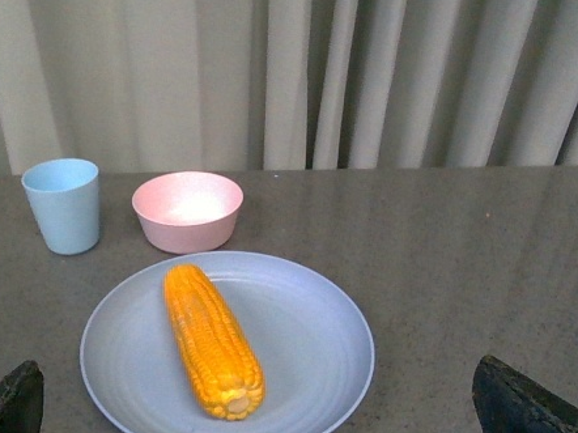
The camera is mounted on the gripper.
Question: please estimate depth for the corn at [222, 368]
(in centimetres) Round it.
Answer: 35 cm

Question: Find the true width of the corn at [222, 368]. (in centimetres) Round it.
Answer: 5 cm

